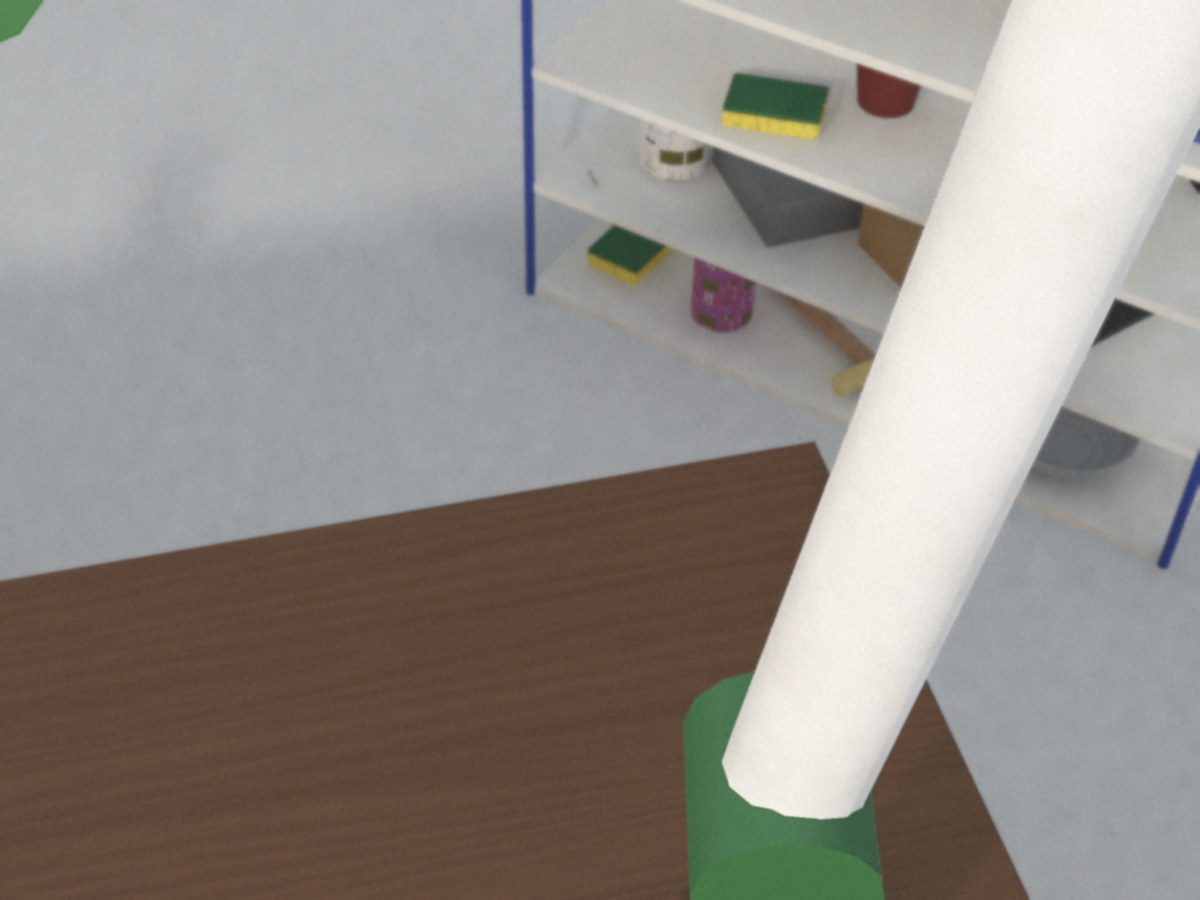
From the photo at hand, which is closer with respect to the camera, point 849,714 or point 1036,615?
point 849,714

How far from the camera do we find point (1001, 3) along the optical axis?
1749mm

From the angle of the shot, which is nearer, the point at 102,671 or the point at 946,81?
the point at 102,671

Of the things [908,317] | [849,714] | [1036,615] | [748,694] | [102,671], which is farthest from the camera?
[1036,615]

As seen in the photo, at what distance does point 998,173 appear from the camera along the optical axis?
0.37 m

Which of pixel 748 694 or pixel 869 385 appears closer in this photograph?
pixel 869 385

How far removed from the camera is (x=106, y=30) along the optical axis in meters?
2.55

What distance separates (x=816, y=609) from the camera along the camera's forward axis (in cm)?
47.3

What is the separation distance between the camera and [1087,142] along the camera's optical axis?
0.35 meters

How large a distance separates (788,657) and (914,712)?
1.029 feet

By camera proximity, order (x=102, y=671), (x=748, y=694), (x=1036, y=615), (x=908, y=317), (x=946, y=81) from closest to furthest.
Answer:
(x=908, y=317) < (x=748, y=694) < (x=102, y=671) < (x=946, y=81) < (x=1036, y=615)

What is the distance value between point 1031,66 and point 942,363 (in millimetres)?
76

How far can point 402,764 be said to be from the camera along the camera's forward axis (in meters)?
0.76

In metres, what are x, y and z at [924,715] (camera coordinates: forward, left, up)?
(0.786, -0.143, -0.117)

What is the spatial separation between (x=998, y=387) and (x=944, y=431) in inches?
0.73

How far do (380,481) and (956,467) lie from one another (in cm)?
155.3

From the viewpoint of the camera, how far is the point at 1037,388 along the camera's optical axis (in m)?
0.40

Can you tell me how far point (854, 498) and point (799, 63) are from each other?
1571mm

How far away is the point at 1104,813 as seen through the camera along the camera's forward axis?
5.439ft

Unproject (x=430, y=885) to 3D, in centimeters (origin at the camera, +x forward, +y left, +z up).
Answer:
(72.3, 6.9, -17.7)

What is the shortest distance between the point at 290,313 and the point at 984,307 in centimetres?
180.3

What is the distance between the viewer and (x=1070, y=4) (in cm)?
34.0

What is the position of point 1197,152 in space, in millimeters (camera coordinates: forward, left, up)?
(1582, -531, 265)
